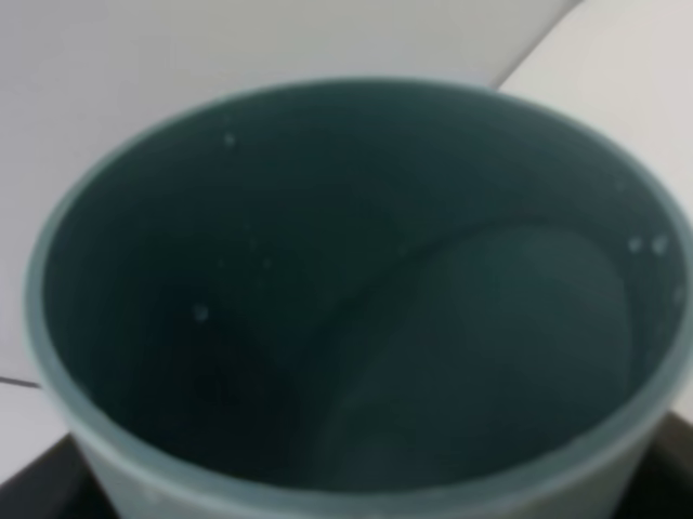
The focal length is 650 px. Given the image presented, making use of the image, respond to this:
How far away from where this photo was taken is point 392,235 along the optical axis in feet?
0.48

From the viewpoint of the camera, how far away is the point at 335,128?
0.13 meters

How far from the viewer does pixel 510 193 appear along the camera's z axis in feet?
0.42

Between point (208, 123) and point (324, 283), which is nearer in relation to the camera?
point (208, 123)

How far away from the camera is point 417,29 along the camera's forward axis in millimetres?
401

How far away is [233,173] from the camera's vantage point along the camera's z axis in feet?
0.41

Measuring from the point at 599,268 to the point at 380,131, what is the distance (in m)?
0.05

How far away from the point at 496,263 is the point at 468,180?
0.02 metres

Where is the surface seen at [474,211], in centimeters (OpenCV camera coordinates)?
(2.5, -1.1, 13.5)

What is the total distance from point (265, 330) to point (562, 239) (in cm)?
6.7

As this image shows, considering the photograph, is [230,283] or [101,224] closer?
[101,224]

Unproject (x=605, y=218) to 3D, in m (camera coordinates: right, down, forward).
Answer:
(0.043, -0.008, 0.113)

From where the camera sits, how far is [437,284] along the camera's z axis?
0.483 feet

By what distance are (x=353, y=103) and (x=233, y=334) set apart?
0.182ft

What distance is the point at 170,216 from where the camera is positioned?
0.12 m

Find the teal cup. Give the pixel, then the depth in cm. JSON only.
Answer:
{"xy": [357, 314], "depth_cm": 15.4}

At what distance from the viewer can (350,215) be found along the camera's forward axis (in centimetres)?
14.3

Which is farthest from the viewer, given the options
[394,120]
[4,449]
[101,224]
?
[4,449]
